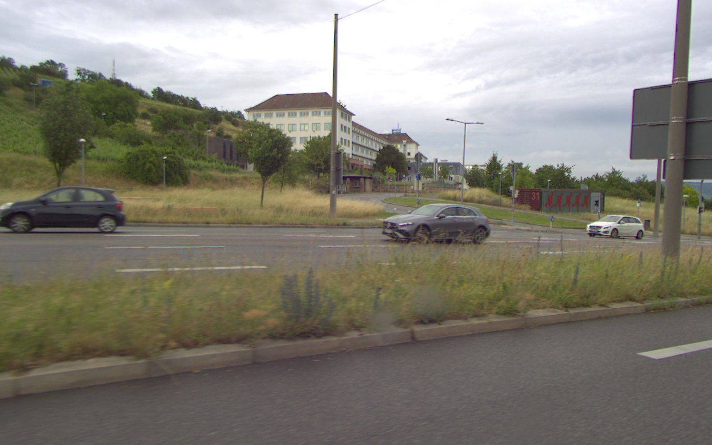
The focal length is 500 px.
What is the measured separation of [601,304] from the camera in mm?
8026

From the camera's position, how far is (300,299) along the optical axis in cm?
539

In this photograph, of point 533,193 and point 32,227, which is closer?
point 32,227

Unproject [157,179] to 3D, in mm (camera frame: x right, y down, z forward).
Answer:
(-22460, -4586, 55173)

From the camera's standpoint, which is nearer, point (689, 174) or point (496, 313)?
point (496, 313)

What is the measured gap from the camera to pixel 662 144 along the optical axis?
41.1 feet

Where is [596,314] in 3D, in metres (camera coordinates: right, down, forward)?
(3.76, 1.39, 7.91)

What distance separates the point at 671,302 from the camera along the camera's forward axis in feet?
29.9

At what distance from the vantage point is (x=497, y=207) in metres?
56.3

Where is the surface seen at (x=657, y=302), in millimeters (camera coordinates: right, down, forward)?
(5218, 1328, 8776)

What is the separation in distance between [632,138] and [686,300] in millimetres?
5501

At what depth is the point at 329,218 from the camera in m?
27.0

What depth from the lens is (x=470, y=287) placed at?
309 inches

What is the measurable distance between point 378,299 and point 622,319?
155 inches

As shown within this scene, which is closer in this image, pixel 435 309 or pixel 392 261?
pixel 435 309

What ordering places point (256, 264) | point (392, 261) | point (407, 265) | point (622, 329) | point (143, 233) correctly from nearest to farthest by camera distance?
point (622, 329) → point (256, 264) → point (407, 265) → point (392, 261) → point (143, 233)

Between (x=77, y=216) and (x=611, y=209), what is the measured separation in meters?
65.0

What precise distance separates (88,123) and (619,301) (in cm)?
3083

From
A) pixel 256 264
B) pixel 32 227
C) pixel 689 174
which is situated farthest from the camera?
pixel 32 227

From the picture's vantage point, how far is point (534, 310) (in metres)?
7.30

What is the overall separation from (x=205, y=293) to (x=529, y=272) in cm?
579

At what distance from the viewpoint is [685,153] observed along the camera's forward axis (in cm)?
1246

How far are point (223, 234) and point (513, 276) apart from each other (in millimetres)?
11272
